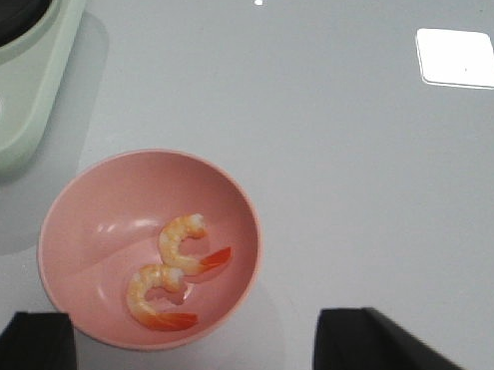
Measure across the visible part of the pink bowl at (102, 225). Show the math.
Physical size ≈ 13.3 cm
Opposite edges: (38, 249), (260, 249)
Apparent size = 260 - 38 = 222 px
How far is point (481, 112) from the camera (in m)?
0.42
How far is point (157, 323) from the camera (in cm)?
31.5
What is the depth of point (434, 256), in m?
0.35
